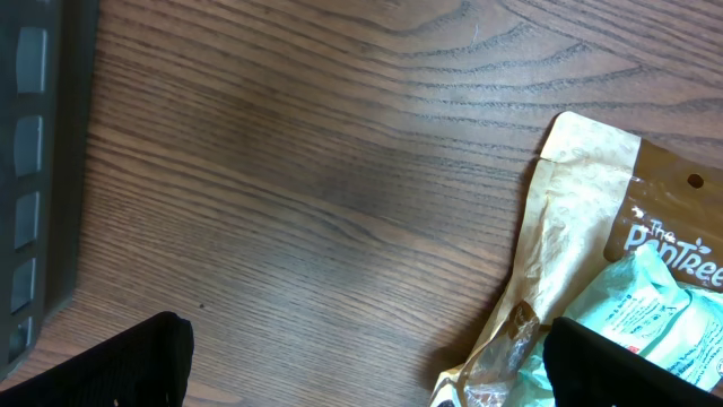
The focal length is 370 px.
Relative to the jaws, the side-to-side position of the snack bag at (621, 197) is 5.3 inches to the right.
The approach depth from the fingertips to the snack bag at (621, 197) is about 4.0 inches.
